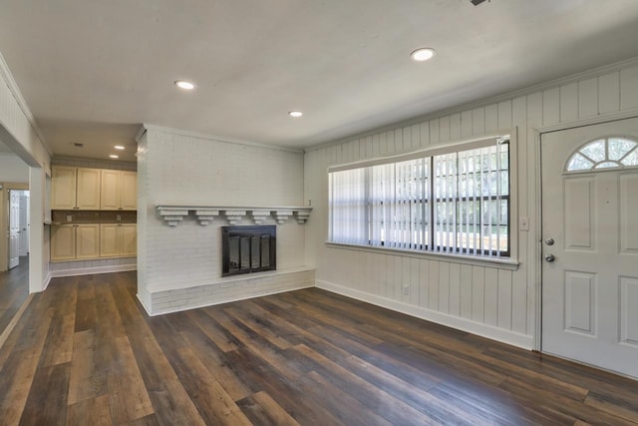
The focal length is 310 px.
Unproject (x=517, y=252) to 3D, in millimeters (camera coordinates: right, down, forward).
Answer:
(1952, 391, 3066)

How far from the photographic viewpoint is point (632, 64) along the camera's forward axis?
96.2 inches

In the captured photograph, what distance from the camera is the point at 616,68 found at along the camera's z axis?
2.51 meters

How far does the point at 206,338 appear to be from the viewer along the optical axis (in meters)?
3.23

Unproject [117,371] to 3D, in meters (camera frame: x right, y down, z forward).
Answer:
(-1.65, 1.29, 2.55)

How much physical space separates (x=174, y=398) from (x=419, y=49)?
305 centimetres

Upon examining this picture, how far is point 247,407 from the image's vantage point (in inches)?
82.0

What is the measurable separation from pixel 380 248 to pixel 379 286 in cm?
54

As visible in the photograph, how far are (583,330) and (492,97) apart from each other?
7.56 feet

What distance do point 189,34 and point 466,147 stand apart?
281 centimetres

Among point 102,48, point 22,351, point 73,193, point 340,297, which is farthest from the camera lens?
point 73,193

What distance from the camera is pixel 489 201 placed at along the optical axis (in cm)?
324

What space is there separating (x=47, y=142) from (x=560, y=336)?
747cm

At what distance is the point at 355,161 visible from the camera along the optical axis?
479cm

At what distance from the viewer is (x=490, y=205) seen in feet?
10.6

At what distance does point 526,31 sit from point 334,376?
2.84m

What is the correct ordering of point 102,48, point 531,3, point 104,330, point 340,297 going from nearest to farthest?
point 531,3 → point 102,48 → point 104,330 → point 340,297

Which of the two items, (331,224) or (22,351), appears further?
(331,224)

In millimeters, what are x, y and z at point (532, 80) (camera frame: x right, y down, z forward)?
(1927, -1195, 2816)

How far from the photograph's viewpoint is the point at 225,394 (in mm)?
2236

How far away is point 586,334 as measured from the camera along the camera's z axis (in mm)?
2680

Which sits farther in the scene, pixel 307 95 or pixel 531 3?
pixel 307 95

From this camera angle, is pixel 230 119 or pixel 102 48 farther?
pixel 230 119
